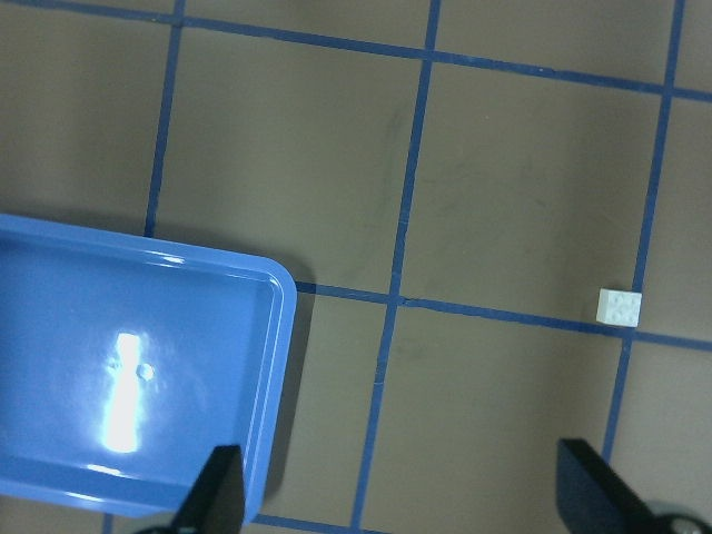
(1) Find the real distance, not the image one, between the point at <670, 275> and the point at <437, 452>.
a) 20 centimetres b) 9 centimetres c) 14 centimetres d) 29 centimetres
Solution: d
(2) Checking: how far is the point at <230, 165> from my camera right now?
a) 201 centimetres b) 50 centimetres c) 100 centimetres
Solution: b
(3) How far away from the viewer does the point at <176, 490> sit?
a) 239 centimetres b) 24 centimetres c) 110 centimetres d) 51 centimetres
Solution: d
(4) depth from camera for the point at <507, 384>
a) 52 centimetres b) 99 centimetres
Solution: a
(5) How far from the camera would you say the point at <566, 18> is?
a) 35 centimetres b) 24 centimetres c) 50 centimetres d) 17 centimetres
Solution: c
